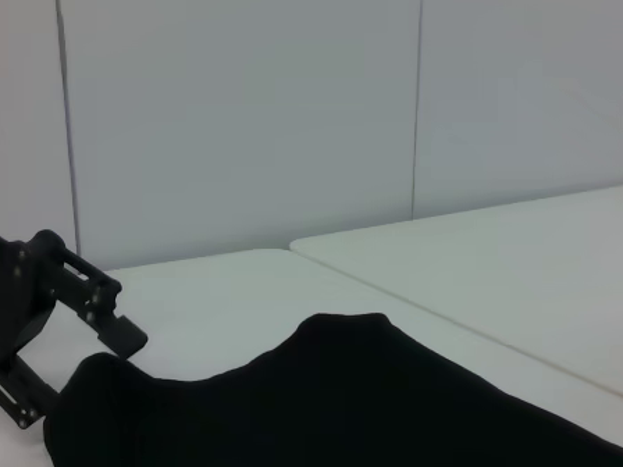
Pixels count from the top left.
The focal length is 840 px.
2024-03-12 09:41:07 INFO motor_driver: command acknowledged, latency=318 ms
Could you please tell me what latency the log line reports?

318 ms

I need to know which is nearer the camera, the surface at (173,111) or the surface at (601,435).

The surface at (601,435).

Camera distance of the spot seen at (387,457)? In metres, please.

0.439 m.

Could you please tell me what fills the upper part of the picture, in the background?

It looks like a plain, pale grey wall or partition with vertical seams.

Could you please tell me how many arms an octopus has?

Eight arms

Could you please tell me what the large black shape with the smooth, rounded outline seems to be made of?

Possibly dark fabric

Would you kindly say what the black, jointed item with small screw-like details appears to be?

It appears to be a mechanical part, perhaps a piece of a robot arm or gripper.

